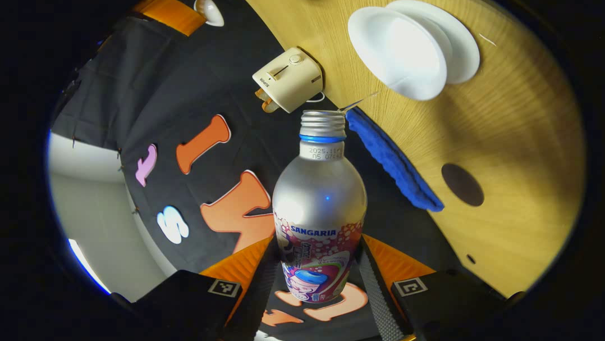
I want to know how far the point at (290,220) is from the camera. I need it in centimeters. roughly 9.8 cm
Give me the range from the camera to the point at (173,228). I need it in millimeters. roughly 674 mm
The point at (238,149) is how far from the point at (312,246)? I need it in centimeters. roughly 60.6 cm
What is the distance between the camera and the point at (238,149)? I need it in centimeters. roughly 63.6 cm
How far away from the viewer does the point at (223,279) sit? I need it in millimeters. roughly 77 mm
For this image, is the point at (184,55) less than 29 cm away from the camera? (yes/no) no
